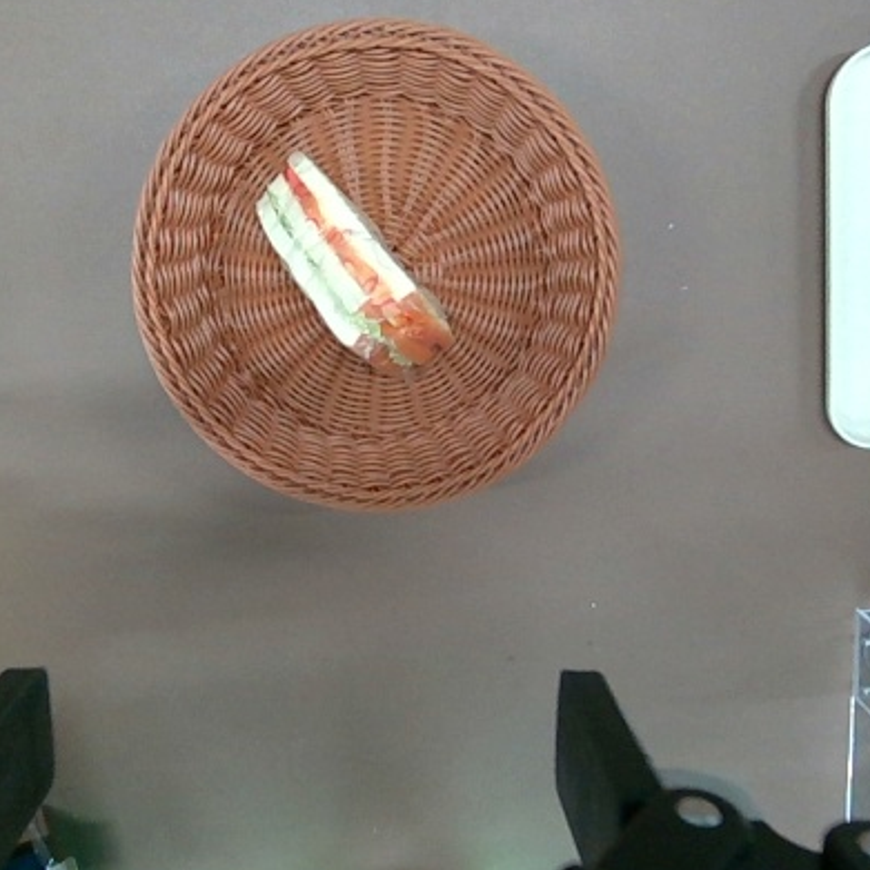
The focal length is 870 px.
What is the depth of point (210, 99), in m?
0.488
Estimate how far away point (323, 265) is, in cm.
47.2
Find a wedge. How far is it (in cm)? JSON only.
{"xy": [352, 263], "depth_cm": 46.1}
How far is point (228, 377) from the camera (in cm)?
56.2
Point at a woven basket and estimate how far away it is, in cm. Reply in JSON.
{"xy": [216, 374], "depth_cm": 55.7}
